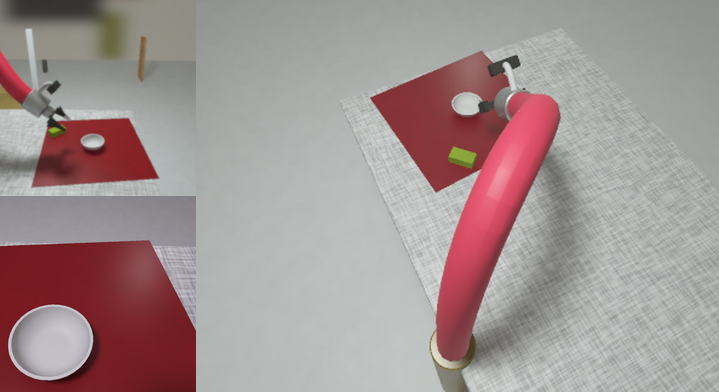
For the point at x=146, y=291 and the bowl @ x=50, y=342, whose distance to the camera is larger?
the point at x=146, y=291
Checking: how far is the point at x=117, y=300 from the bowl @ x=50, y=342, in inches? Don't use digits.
four inches
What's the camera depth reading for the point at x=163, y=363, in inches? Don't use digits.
ten inches
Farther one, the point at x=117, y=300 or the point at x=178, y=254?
the point at x=178, y=254
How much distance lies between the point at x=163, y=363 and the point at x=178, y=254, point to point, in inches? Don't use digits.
eight inches
